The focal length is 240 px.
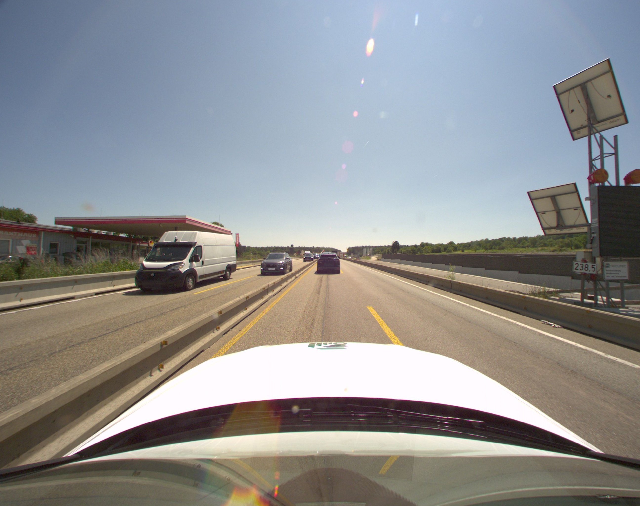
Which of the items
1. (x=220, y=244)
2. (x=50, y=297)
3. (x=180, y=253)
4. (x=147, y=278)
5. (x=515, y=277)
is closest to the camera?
(x=50, y=297)

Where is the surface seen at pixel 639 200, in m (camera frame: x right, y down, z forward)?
(7.34, -1.17, 5.58)

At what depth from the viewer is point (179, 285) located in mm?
10028

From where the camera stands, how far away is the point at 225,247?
14.0 meters

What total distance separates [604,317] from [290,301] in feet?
22.9

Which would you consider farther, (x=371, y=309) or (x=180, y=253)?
(x=180, y=253)

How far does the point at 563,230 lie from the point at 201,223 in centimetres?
3207

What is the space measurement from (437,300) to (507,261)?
54137 mm

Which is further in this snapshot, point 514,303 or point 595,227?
point 514,303

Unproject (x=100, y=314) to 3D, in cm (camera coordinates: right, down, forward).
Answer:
(-590, 162, 631)

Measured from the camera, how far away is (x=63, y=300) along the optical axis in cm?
824

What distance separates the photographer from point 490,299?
7.56m

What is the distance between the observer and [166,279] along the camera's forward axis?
1003 cm

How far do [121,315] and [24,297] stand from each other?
12.8 ft

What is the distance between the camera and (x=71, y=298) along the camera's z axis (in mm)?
8489

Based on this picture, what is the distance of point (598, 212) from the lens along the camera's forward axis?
18.4 ft

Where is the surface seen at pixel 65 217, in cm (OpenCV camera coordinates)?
(-2899, -376, 2683)

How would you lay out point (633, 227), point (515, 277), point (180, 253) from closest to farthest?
point (633, 227), point (180, 253), point (515, 277)

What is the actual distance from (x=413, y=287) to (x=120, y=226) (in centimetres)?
3355

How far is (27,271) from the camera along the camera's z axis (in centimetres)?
747

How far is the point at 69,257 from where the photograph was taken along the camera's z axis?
27537mm

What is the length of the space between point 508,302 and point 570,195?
11.4ft
